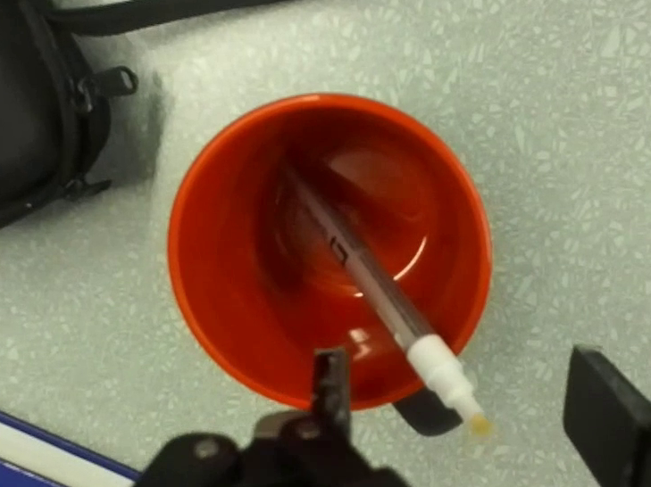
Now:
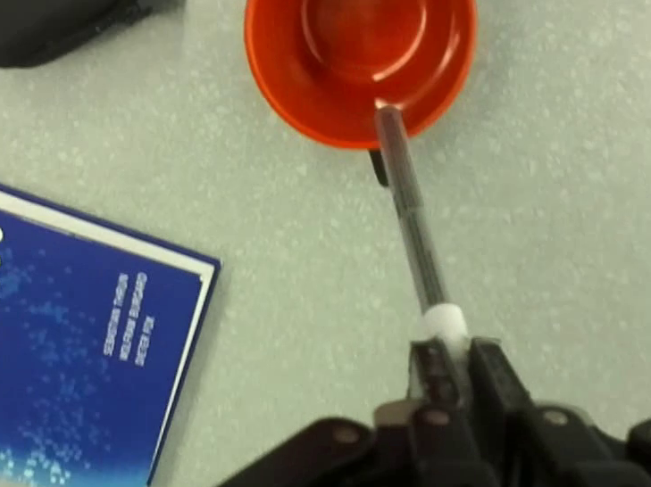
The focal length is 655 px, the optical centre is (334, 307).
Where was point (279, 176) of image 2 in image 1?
hidden
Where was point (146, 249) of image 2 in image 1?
[78, 476]
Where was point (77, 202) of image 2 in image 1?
[6, 404]
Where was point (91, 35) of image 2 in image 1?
[23, 212]
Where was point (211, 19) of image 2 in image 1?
hidden
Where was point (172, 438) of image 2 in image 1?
out of view
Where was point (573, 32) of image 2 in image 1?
out of view
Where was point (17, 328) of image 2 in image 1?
out of view
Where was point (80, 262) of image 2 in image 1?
out of view
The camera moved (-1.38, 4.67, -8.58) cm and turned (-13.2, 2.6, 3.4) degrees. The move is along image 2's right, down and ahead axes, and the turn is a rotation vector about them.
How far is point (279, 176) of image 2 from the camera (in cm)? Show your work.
Match in image 1: hidden, so can't triangulate
Estimated depth ≈ 37.1 cm
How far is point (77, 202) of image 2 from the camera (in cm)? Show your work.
Match in image 1: (6, 404)
Lens distortion: small
Corrected for the turn = (6, 404) rotated by (13.2, -2.6, -3.4) degrees = (-26, 273)
Parallax in x = -26 - 77 = -103 px
Pixels from centre = -26 - 334 = -360 px
Depth = (focal length · move right - pixels from centre · move ahead) / parallax = (655 · (-1.38) - (-360) · (-8.58)) / (-103) = (-903.9 - 3088.8) / (-103) = -3992.7 / (-103) = 38.8 cm
